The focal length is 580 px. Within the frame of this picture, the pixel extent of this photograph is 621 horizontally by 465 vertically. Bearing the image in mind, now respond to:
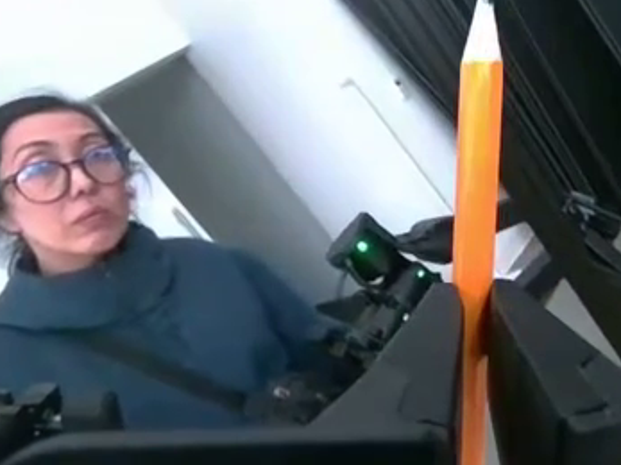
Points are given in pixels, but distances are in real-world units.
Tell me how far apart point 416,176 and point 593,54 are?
114.2cm

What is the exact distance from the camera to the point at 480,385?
9.3cm

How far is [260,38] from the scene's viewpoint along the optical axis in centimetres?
340.0

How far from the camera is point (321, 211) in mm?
3748

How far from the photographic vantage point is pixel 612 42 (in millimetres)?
2357

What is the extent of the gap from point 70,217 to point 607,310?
0.635m

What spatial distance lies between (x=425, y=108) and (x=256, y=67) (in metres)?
1.056

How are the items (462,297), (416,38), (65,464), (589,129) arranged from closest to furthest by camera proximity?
(65,464), (462,297), (416,38), (589,129)

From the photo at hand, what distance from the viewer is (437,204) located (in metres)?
3.255

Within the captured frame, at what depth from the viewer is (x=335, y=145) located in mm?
3450

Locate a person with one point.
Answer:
[117, 303]

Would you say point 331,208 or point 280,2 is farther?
point 331,208

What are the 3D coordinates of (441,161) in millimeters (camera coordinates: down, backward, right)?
(-401, -3218, 745)

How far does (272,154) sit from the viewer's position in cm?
374.5

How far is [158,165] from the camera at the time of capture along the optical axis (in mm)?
3595

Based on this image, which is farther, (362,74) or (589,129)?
(362,74)

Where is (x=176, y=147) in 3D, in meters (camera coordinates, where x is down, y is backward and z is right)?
(-0.514, -3.644, -0.781)

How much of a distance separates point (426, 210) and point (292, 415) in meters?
2.755
